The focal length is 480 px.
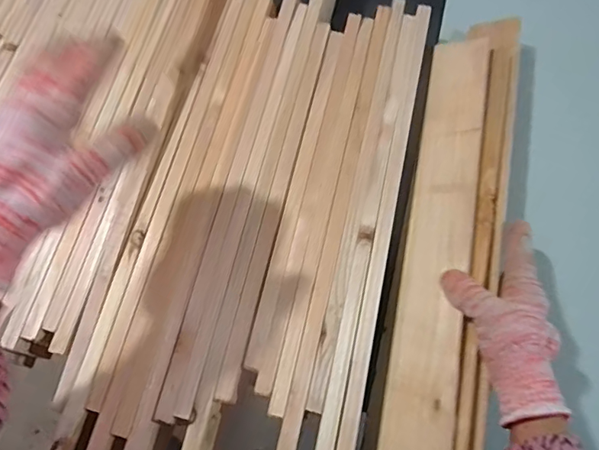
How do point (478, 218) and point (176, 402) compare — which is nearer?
point (176, 402)

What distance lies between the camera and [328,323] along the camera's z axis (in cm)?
42.6

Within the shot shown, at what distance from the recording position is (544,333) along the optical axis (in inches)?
14.95

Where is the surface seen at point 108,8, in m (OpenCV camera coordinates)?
(-0.218, -0.247, 0.577)

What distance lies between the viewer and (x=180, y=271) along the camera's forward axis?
45.2cm

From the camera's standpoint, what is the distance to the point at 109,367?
42.0 centimetres

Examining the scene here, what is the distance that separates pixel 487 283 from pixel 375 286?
0.106 meters

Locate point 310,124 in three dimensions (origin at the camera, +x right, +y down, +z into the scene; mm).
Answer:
(13, -106, 509)

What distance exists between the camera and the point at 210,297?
0.440 metres

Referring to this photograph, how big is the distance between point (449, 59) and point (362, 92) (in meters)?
0.111

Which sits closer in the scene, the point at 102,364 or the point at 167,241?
the point at 102,364

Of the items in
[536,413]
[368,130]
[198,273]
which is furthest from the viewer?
[368,130]

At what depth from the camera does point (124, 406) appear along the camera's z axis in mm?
407

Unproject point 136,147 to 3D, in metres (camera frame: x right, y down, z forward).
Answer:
(-0.107, -0.051, 0.325)

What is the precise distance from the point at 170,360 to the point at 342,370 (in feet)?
0.498

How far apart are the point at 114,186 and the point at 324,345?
0.259 meters

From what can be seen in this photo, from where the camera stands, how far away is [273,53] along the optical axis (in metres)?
0.544

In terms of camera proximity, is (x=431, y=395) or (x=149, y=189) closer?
(x=431, y=395)

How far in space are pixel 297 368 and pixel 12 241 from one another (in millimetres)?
236

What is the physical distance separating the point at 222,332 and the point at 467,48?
0.406 metres

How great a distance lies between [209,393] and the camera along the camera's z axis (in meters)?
0.407

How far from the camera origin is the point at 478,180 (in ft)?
1.532

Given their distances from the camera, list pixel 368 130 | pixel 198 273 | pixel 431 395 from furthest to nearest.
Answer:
pixel 368 130 > pixel 198 273 > pixel 431 395
